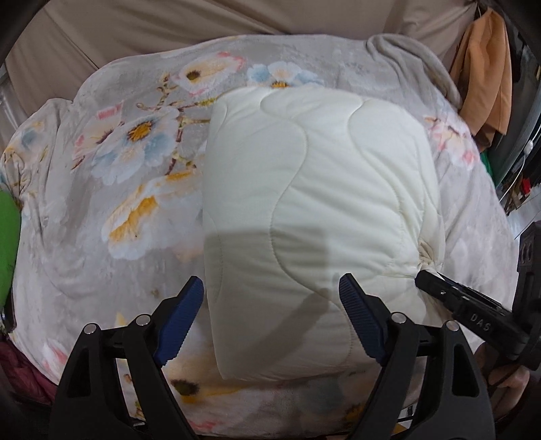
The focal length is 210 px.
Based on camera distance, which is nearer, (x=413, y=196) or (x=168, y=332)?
(x=168, y=332)

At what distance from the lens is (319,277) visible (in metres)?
0.135

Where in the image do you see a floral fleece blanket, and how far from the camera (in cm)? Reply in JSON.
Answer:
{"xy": [135, 210], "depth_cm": 27.6}

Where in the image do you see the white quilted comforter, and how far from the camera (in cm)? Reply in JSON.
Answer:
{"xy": [314, 189], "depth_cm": 14.8}

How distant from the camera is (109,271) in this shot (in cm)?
23.5

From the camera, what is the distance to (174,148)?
0.324m

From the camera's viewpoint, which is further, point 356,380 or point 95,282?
point 95,282

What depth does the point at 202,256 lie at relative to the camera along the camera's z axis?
0.814ft

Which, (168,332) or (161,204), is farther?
(161,204)

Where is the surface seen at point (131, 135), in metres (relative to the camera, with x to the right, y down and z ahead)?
(-0.297, -0.182, 0.344)

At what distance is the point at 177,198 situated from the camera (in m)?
0.282

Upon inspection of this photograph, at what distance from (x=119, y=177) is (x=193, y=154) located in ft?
0.502

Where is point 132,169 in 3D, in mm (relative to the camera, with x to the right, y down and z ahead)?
(-248, -94, 308)

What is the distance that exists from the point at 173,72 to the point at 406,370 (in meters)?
0.641

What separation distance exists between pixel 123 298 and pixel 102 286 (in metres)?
0.048

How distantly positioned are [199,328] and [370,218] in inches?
8.10

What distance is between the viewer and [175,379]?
17.9cm

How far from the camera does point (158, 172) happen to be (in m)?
0.302

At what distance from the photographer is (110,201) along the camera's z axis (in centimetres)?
28.3
